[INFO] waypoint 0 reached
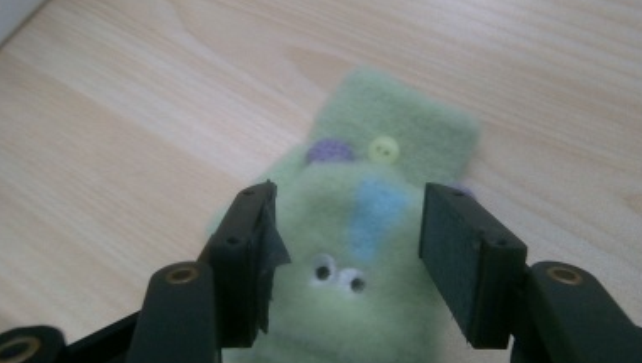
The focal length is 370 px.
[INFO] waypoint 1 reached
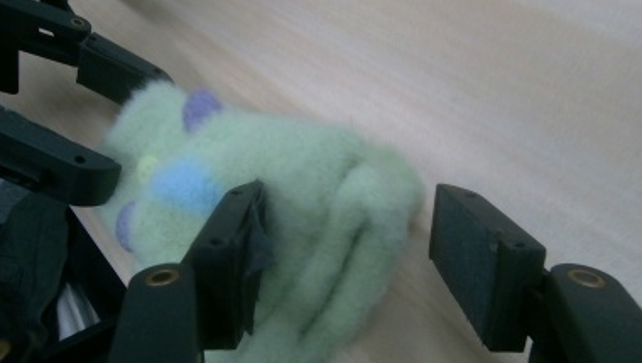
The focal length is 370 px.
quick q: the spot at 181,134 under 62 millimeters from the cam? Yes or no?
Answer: no
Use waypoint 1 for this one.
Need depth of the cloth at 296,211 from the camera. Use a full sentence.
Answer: From where the picture was taken, the cloth at 296,211 is about 96 millimeters away.
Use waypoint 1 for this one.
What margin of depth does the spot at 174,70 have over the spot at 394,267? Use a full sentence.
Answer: Along the optical axis, the spot at 174,70 is offset behind the spot at 394,267 by 74 millimeters.
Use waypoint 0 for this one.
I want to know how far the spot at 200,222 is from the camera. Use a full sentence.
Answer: The spot at 200,222 has a depth from the camera of 148 millimeters.
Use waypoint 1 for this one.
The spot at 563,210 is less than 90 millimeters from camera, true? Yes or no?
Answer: no
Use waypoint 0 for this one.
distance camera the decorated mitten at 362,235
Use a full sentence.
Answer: The decorated mitten at 362,235 has a depth from the camera of 121 millimeters.
